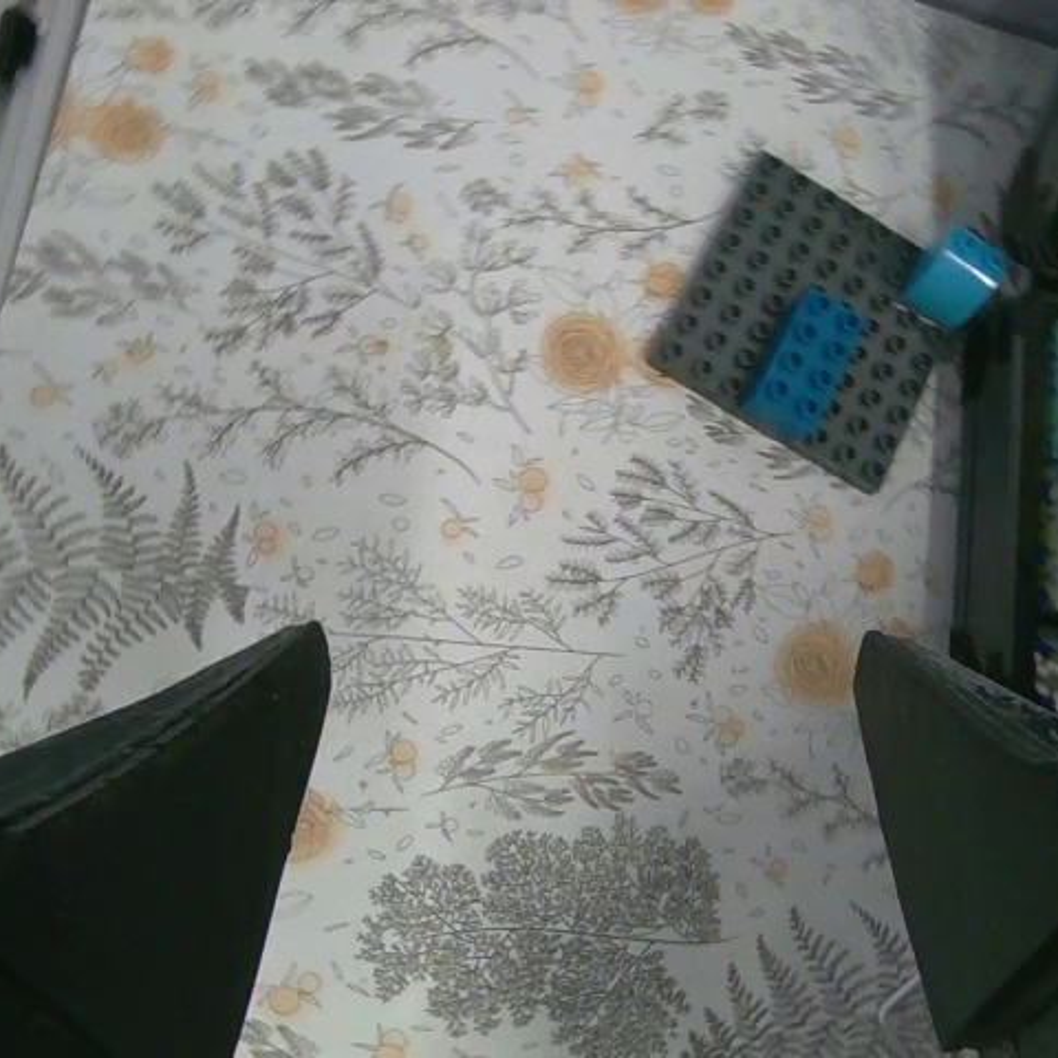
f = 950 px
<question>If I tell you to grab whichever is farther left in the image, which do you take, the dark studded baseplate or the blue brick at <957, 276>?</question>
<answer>the dark studded baseplate</answer>
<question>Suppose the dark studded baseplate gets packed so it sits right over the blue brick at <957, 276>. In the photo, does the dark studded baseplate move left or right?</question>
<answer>right</answer>
